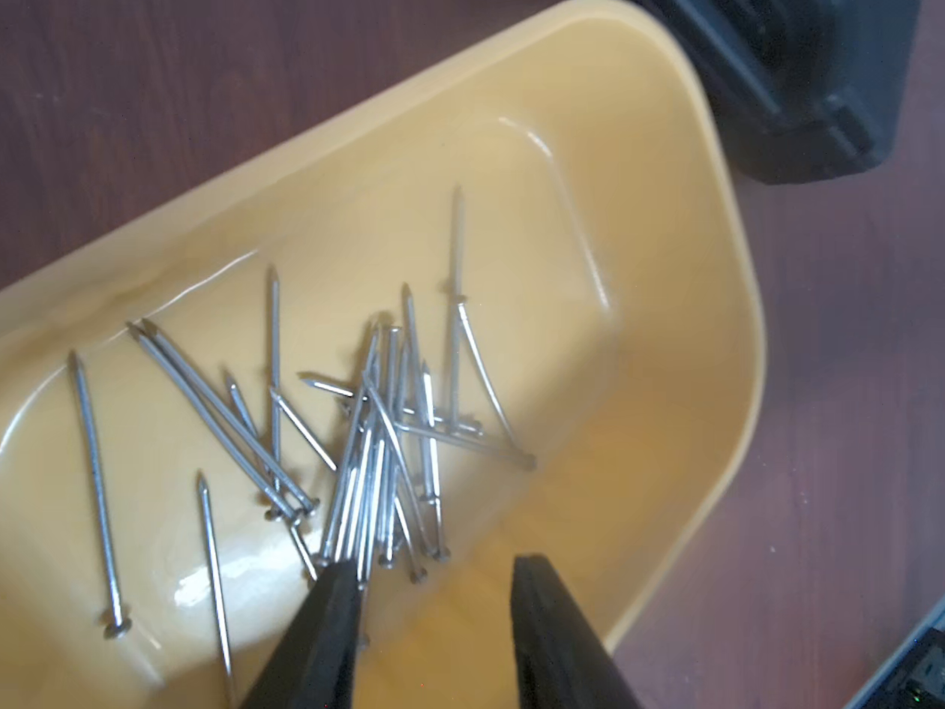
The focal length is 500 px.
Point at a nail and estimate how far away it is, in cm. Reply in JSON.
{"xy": [118, 620], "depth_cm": 14.2}
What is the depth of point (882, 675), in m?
0.426
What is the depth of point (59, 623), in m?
0.136
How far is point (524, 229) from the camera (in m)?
0.211
